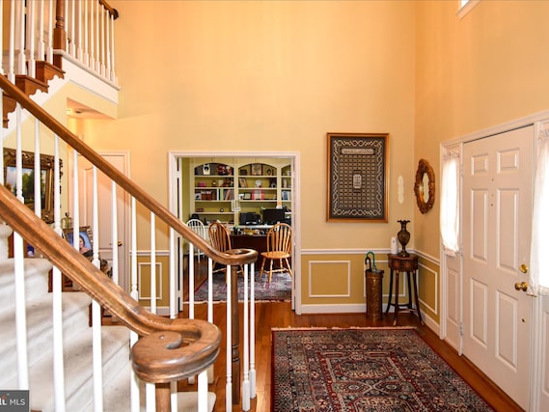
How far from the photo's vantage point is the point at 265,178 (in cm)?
793

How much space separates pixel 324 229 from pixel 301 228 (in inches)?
12.3

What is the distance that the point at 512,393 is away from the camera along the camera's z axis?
2395 millimetres

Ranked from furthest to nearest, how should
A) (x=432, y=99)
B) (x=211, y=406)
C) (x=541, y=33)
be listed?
1. (x=432, y=99)
2. (x=541, y=33)
3. (x=211, y=406)

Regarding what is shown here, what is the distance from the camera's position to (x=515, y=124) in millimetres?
2373

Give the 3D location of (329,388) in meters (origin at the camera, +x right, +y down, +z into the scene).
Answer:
(0.44, 1.46, 2.53)

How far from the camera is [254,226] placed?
721 cm

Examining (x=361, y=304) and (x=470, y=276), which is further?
(x=361, y=304)

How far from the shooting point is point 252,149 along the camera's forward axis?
4106 millimetres

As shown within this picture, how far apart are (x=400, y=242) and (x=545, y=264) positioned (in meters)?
1.81

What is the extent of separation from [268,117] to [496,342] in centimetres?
333

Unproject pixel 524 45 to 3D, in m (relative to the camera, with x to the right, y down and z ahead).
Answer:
(1.82, -1.16, 2.30)

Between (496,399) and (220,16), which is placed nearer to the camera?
(496,399)

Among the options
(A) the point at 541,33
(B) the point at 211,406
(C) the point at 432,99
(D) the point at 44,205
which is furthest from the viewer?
(C) the point at 432,99

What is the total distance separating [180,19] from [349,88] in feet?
7.73

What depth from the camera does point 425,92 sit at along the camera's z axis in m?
3.84

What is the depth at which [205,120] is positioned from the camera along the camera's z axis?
4.09 meters

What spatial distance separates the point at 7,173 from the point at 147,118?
1883 millimetres

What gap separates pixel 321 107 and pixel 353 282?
2.35 m

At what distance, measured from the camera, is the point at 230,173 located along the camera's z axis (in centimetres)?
779

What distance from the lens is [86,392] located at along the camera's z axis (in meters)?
1.47

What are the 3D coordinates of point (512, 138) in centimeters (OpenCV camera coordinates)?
(182, -52, 242)

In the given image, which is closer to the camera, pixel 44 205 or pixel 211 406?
pixel 211 406
